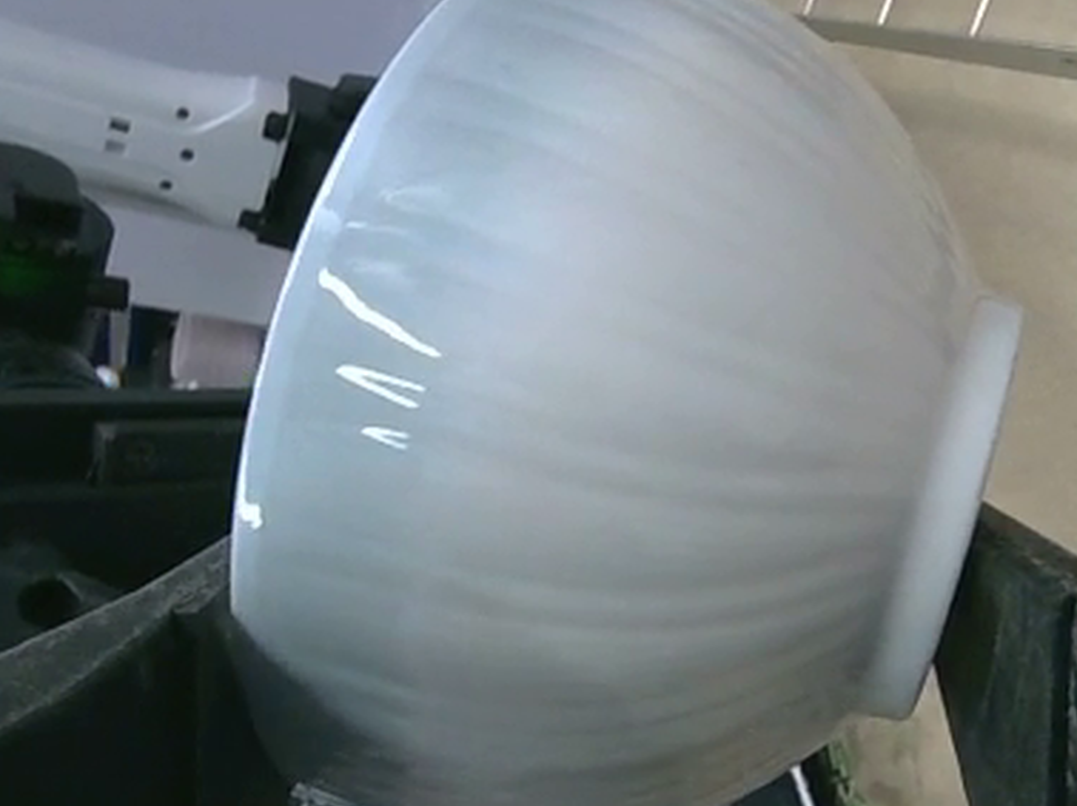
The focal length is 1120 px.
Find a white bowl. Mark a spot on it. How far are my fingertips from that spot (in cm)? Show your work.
Where the fingertips would meet: at (617, 498), depth ~ 15.0 cm
White bowl: at (636, 377), depth ~ 9.9 cm
Forward = object depth - fingertip depth = 9.9 - 15.0 = -5.1 cm
Right of the fingertips ~ 0.2 cm
Down from the fingertips ~ -1.6 cm
Distance = sqrt(forward**2 + right**2 + down**2) = sqrt((-5.1)**2 + 0.2**2 + (-1.6)**2) = 5.3 cm
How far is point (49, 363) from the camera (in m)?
0.25
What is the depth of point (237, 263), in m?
1.16
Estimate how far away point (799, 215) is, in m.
0.11
